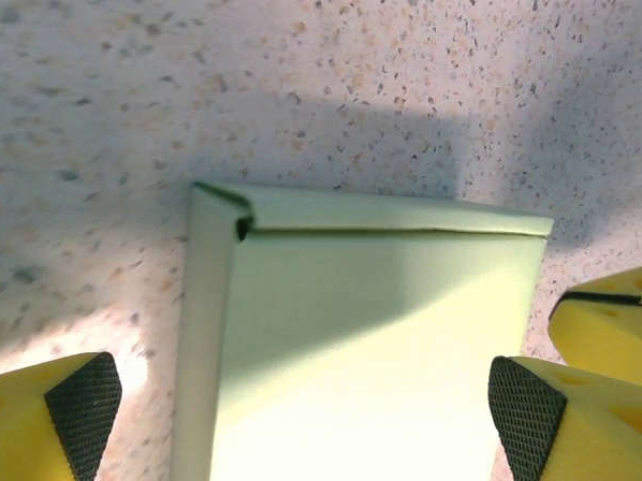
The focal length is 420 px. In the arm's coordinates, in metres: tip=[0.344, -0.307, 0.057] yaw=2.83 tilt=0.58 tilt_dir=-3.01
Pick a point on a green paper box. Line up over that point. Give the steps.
Green paper box: pixel (347, 319)
Going straight down, the gripper lands at: (298, 370)
Error right in the picture ≈ 0.013 m
Error up in the picture ≈ 0.011 m
Picture right, in the arm's axes = (cos(yaw), sin(yaw)) = (cos(2.83), sin(2.83)) = (-0.952, 0.307)
Picture up, in the arm's axes = (-sin(yaw), cos(yaw)) = (-0.307, -0.952)
Move = error right * picture right + error up * picture up = 0.013 * (-0.952, 0.307) + 0.011 * (-0.307, -0.952) = (-0.016, -0.006) m
Goal = tip + move = (0.344, -0.307) + (-0.016, -0.006) = (0.328, -0.313) m
Length of the move = sqrt((-0.016)^2 + (-0.006)^2) = 0.017 m
Lined up already (within 0.02 m)? 0.017 < 0.02, so yes
